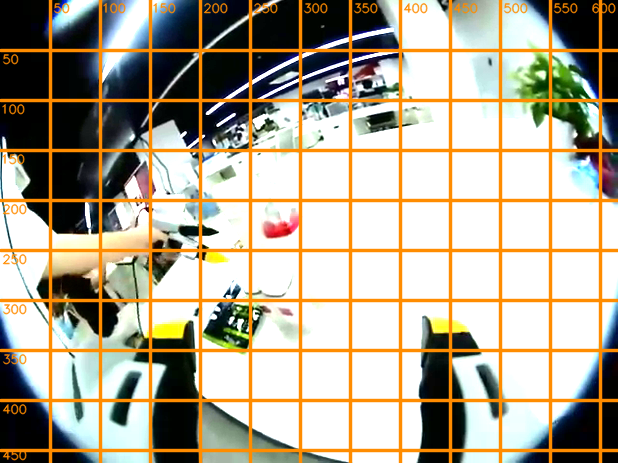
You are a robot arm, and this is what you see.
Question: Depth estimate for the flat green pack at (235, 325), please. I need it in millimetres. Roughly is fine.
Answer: 273 mm

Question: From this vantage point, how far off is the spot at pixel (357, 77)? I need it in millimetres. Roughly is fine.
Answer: 4066 mm

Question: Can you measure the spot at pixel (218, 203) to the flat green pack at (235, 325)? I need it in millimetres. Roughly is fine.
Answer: 186 mm

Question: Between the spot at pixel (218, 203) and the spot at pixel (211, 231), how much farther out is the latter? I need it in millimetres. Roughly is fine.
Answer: 232 mm

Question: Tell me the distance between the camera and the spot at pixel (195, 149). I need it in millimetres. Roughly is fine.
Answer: 4629 mm

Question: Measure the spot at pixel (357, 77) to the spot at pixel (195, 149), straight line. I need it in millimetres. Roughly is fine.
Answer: 4758 mm

